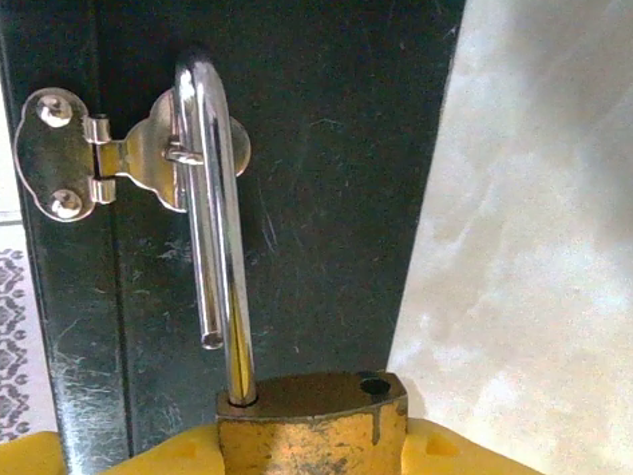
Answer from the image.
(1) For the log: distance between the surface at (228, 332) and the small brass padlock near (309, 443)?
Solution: 0.9 in
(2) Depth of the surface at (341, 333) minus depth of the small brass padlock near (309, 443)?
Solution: 2.2 in
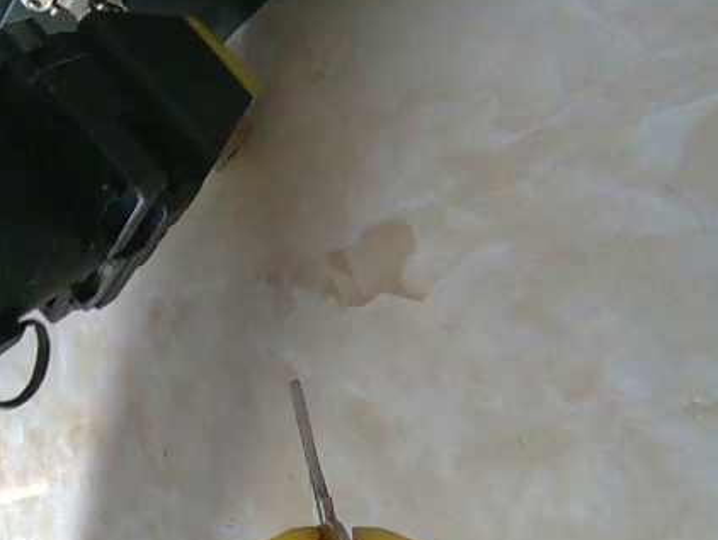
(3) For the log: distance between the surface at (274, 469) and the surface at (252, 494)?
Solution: 0.7 in
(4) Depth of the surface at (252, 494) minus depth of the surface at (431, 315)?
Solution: 2.2 in
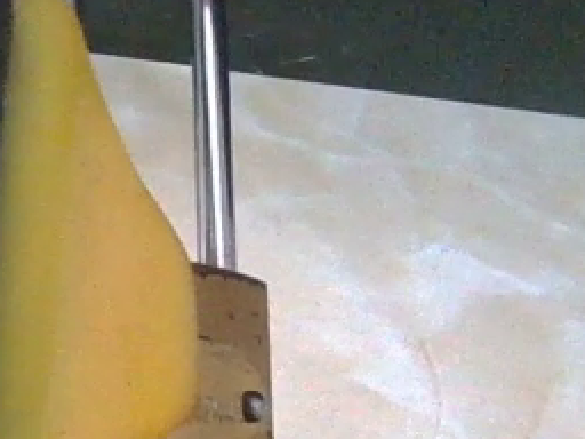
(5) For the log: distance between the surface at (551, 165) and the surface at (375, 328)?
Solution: 1.7 in
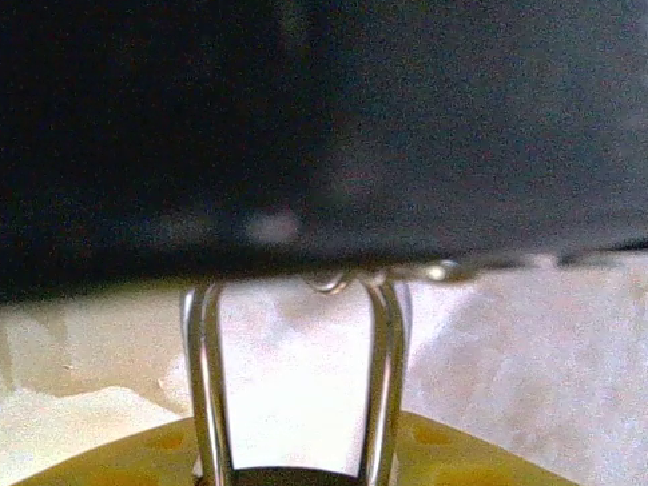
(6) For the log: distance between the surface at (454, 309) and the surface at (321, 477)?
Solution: 3.4 in
